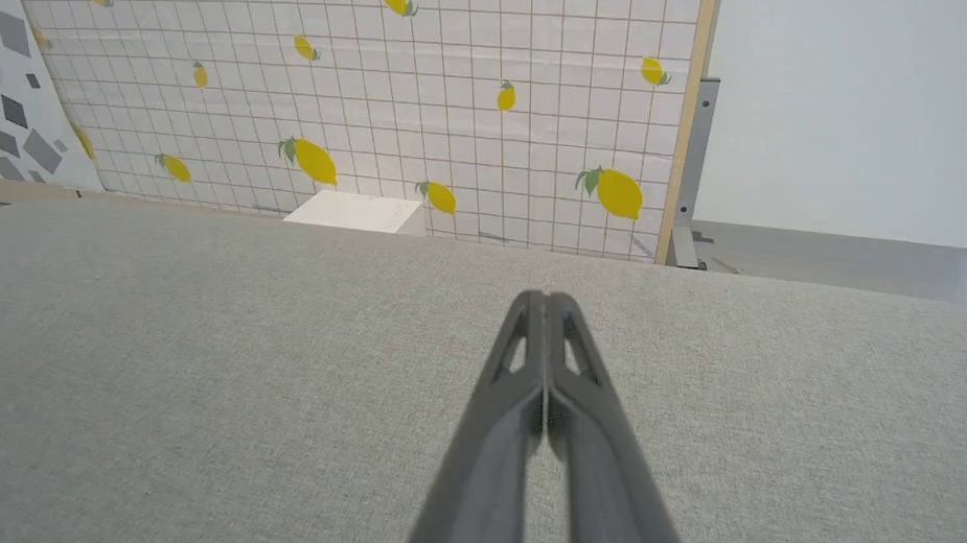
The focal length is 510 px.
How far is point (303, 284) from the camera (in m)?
0.378
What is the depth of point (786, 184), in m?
1.017
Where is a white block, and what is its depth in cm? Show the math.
Location: (332, 209)
Endpoints: (303, 205), (423, 218)
Size in the image = √((423 - 303)² + (218 - 205)²) = 121 px
Real size ≈ 24.0 cm
Depth = focal length · real size / size in the image = 510 · 24.0 / 121 = 101.2 cm
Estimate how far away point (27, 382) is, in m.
0.286
